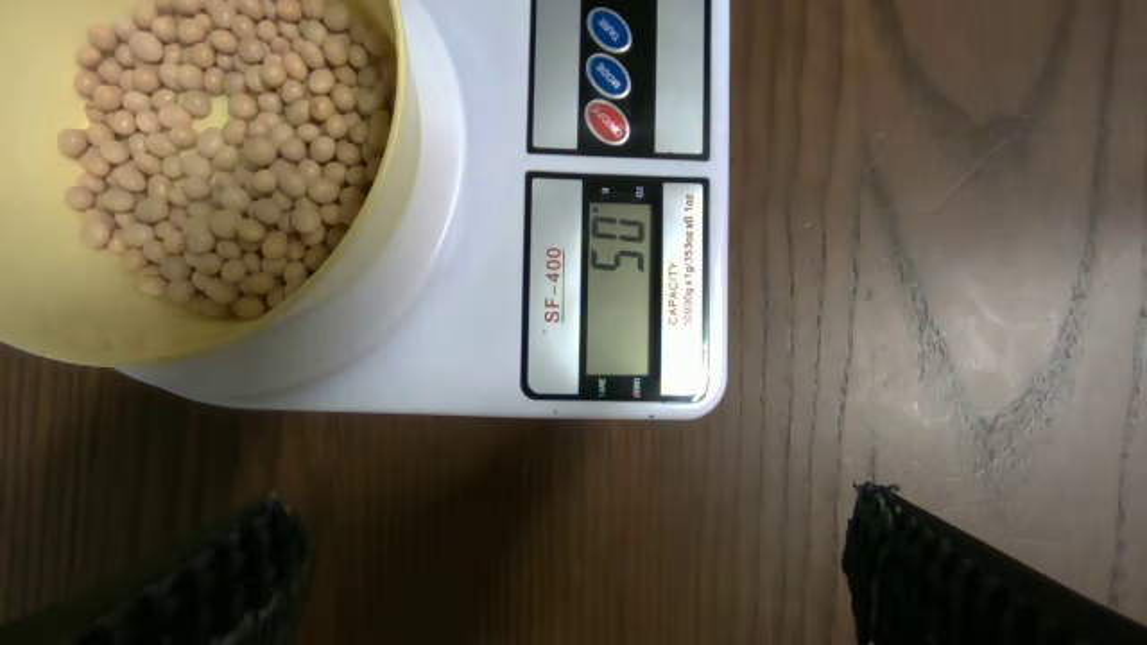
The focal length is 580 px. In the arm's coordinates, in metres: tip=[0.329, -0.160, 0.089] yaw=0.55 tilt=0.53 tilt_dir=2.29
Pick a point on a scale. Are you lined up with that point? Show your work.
Scale: pixel (534, 307)
Going straight down, the gripper lands at: (603, 446)
Gap right in the picture ≈ -0.019 m
Gap up in the picture ≈ 0.043 m
Picture right, in the arm's axes = (cos(yaw), sin(yaw)) = (cos(0.55), sin(0.55)) = (0.853, 0.523)
Picture up, in the arm's axes = (-sin(yaw), cos(yaw)) = (-0.523, 0.853)
Move = gap right × picture right + gap up × picture up = -0.019 × (0.853, 0.523) + 0.043 × (-0.523, 0.853) = (-0.039, 0.027) m
New position = tip + move = (0.329, -0.160) + (-0.039, 0.027) = (0.290, -0.133) m
Distance to move = √((-0.039)² + 0.027²) = 0.047 m
Lined up (within 0.02 m)? 0.047 ≥ 0.02, so no
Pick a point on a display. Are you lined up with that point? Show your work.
Display: pixel (619, 221)
Going straight down, the gripper lands at: (603, 446)
Gap right in the picture ≈ 0.005 m
Gap up in the picture ≈ 0.070 m
Picture right, in the arm's axes = (cos(yaw), sin(yaw)) = (cos(0.55), sin(0.55)) = (0.853, 0.523)
Picture up, in the arm's axes = (-sin(yaw), cos(yaw)) = (-0.523, 0.853)
Move = gap right × picture right + gap up × picture up = 0.005 × (0.853, 0.523) + 0.070 × (-0.523, 0.853) = (-0.032, 0.062) m
New position = tip + move = (0.329, -0.160) + (-0.032, 0.062) = (0.297, -0.098) m
Distance to move = √((-0.032)² + 0.062²) = 0.070 m
Lined up (within 0.02 m)? 0.070 ≥ 0.02, so no
